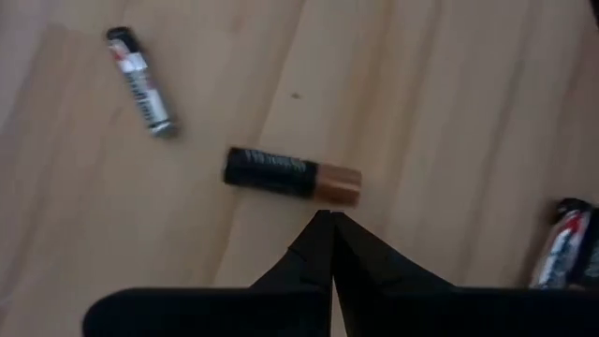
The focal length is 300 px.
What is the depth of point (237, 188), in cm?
11.6
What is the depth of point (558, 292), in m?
0.034
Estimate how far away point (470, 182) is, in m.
0.122
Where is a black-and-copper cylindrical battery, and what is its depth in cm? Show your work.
Pixel: (306, 179)
Endpoints: (226, 163), (360, 189)
Size in the image = √((360 − 226)² + (189 − 163)²) = 136 px
True size ≈ 4.8 cm
Depth = focal length × true size ÷ size in the image = 300 × 4.8 ÷ 136 = 10.6 cm
